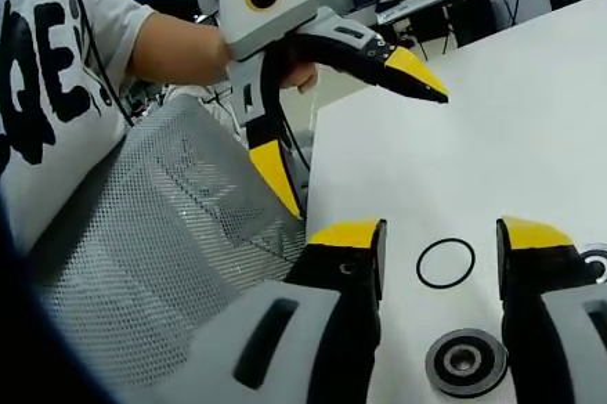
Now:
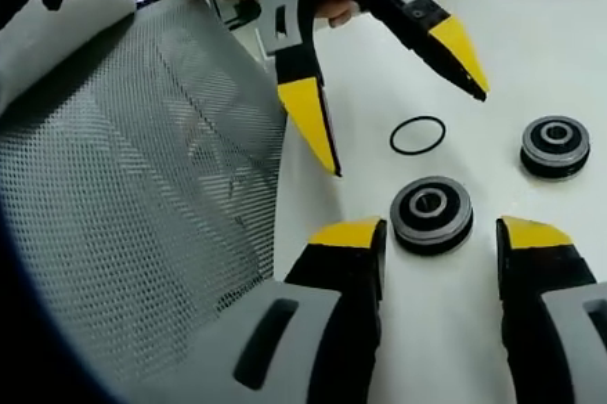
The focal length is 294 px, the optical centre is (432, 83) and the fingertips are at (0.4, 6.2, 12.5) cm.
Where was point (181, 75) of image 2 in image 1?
[194, 187]
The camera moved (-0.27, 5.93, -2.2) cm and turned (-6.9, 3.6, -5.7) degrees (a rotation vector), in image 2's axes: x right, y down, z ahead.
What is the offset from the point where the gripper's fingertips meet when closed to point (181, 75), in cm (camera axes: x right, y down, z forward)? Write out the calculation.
In image 1: (194, 187)
Lens distortion: too large to triangulate
Depth by eye ~ 18.6 cm
Right of the camera ~ -21.8 cm
Down from the camera ~ -0.7 cm
From the fingertips = (right, down, depth) - fingertips = (-21.8, -0.7, 18.6) - (0.4, 6.2, 12.5) = (-22.2, -6.9, 6.1) cm
Would the fingertips close on that exact spot? no
